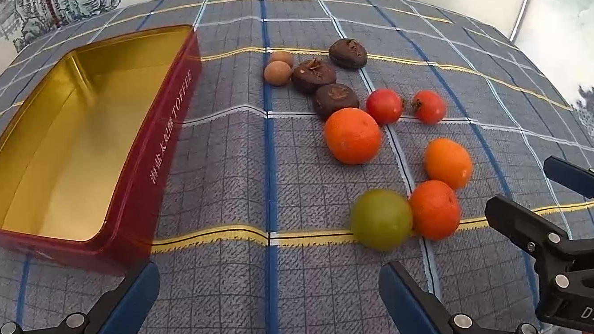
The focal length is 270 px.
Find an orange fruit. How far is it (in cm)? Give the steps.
Position in the image: (352, 135)
Edge pixels: (336, 111), (369, 160)
Size in the image = √((369 − 336)² + (160 − 111)²) = 59 px
True size ≈ 4.1 cm
Distance from the camera = focal length × true size ÷ size in the image = 270 × 4.1 ÷ 59 = 18.8 cm
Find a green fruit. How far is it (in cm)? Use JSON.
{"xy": [382, 219], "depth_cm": 13.6}
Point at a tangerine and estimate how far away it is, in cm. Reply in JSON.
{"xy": [434, 202], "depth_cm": 14.2}
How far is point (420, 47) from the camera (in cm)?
31.2
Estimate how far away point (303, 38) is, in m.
0.308
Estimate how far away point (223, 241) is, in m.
0.147
